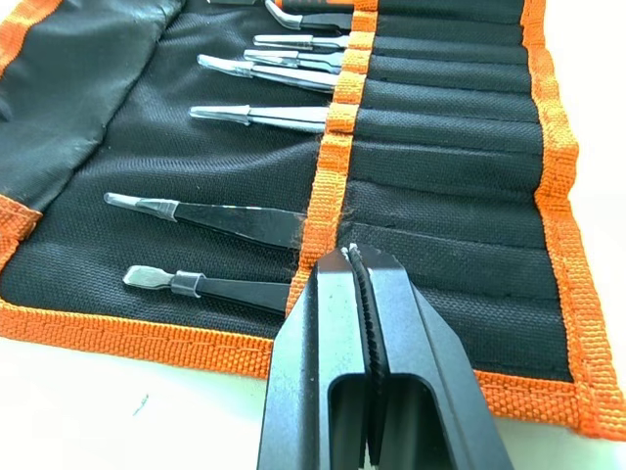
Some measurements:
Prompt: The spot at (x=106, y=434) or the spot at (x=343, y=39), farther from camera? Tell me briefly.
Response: The spot at (x=343, y=39) is deeper.

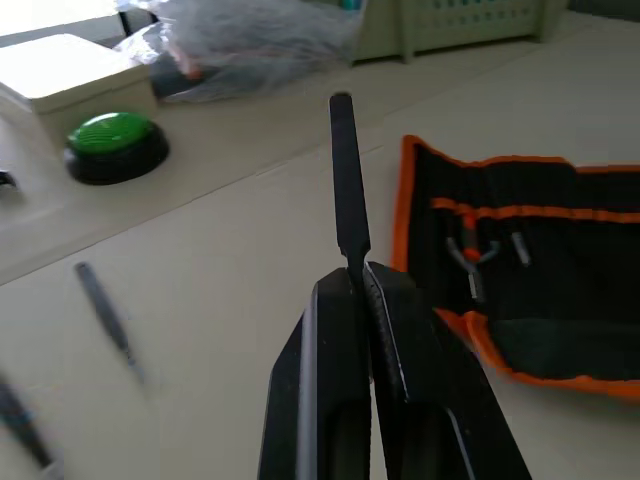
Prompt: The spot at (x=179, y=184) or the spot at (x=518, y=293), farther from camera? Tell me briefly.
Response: The spot at (x=179, y=184) is deeper.

